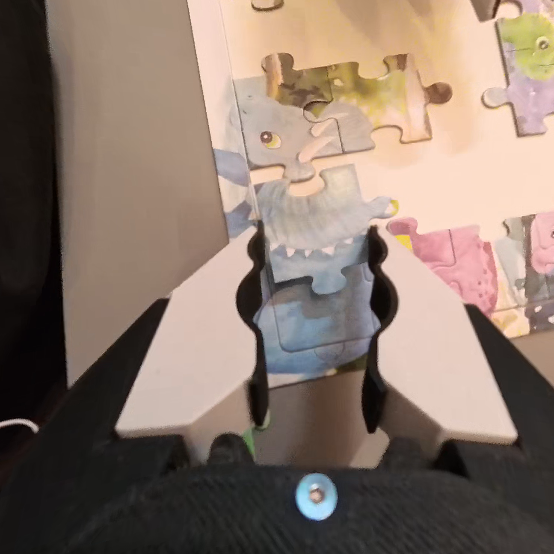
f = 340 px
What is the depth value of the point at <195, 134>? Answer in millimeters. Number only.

171

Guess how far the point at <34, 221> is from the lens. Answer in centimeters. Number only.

15.7

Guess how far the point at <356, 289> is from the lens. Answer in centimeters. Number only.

16.9

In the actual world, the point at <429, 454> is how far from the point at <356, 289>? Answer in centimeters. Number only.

10.9

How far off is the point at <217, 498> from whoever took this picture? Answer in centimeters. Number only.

5.3

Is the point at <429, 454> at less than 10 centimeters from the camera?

yep

